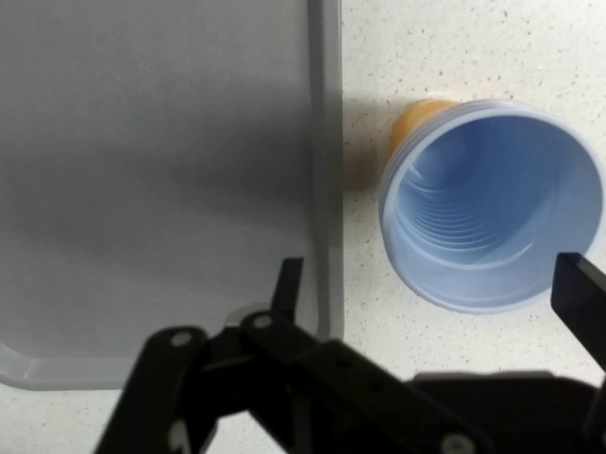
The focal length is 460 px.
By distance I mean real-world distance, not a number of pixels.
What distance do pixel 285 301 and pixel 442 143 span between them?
8.29 inches

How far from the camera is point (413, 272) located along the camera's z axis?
0.699ft

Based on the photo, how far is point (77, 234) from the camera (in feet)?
1.158

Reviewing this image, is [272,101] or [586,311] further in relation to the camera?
[272,101]

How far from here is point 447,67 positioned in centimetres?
28.7

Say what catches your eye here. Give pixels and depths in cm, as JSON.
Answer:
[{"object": "grey tray", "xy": [124, 188], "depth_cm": 33.6}]

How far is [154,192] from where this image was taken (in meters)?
0.335

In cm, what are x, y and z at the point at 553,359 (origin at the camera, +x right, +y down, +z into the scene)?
(20.9, 11.0, 37.0)

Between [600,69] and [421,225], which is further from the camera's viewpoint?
[600,69]

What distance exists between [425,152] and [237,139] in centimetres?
12.6

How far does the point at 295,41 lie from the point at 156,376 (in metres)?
0.239

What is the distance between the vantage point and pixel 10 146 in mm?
330

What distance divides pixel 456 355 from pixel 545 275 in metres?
0.188

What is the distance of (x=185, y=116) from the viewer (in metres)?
0.311

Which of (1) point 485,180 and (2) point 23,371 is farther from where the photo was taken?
(2) point 23,371

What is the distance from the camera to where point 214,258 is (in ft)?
1.157

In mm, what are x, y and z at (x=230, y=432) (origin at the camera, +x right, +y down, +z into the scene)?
(-65, 186, 427)

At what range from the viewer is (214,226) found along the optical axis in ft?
1.122
